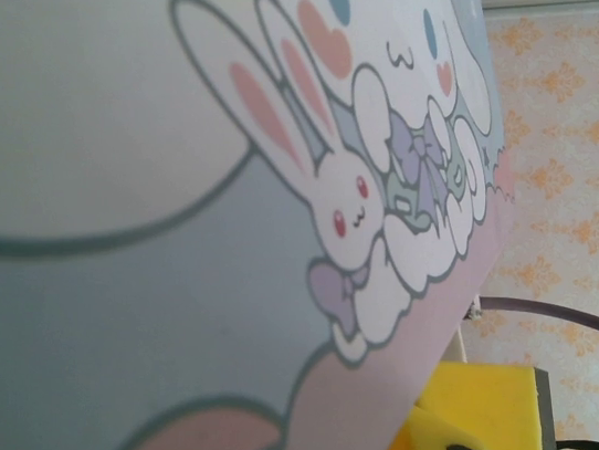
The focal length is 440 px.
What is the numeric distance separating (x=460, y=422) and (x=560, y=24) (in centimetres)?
72.8

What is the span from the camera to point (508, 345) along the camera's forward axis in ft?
2.085

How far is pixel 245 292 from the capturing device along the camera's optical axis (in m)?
0.050

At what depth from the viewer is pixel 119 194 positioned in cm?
4.1

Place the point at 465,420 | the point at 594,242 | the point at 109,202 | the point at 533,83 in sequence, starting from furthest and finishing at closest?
the point at 533,83
the point at 594,242
the point at 465,420
the point at 109,202

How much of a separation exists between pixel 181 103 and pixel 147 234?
0.61 inches

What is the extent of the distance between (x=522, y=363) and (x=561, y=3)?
51.8 cm

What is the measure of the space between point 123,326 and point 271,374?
1.9 centimetres

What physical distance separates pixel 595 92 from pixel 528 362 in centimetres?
39.5

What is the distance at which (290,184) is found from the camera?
0.190ft

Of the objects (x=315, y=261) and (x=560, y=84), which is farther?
(x=560, y=84)

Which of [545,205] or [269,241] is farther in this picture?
[545,205]

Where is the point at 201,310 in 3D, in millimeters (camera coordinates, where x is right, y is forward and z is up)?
(-10, 46, -9)

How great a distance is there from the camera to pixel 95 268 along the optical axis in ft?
0.125

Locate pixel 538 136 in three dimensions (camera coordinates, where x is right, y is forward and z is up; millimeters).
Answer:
(352, 650, 130)

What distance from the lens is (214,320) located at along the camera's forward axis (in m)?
0.046

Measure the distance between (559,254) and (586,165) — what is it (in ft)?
0.432

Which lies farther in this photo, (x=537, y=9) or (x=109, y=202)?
(x=537, y=9)

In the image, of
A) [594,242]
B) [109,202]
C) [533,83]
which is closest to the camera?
[109,202]

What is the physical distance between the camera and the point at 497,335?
642 millimetres

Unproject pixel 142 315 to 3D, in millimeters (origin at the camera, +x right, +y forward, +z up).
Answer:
(-15, 41, -9)

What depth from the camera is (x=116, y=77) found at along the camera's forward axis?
0.043 metres

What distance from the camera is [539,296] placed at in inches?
24.77
